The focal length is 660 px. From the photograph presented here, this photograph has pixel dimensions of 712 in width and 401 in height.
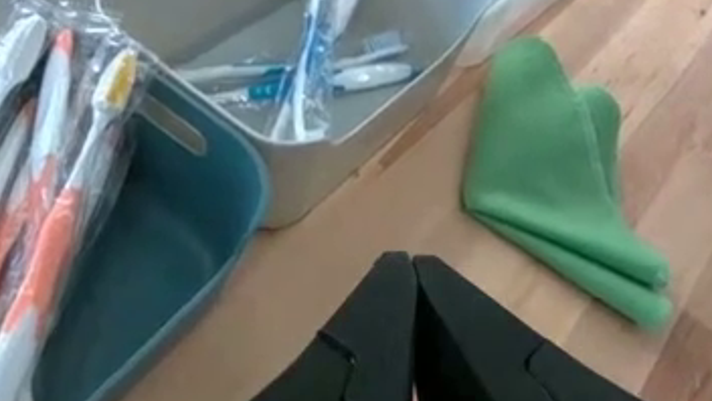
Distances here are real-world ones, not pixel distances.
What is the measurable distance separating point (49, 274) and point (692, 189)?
384 mm

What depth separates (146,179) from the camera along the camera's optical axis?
0.327 meters

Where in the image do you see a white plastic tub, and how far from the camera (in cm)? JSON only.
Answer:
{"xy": [397, 5], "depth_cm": 42.3}

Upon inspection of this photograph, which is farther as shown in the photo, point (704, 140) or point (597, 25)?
point (597, 25)

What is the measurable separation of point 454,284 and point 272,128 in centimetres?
28.6

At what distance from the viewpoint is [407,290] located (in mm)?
90

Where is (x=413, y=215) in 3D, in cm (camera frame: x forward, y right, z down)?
(37.1, 3.2, 0.8)

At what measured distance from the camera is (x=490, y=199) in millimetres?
379

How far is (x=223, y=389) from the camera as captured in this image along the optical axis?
0.292 m

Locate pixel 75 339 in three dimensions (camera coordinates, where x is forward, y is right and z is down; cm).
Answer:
(28.7, -12.3, 6.1)

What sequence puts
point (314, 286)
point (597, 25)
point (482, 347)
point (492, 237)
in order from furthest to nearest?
point (597, 25) → point (492, 237) → point (314, 286) → point (482, 347)

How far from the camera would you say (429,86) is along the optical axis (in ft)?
1.254

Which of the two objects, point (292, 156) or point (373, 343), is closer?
point (373, 343)

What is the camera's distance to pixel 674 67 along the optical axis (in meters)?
0.505

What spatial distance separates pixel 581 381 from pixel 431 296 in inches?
1.05

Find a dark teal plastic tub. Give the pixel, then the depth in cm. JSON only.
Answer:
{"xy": [154, 246], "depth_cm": 32.2}

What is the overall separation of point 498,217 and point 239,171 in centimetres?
16.3

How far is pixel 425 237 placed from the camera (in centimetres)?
36.5

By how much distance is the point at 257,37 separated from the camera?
16.56 inches
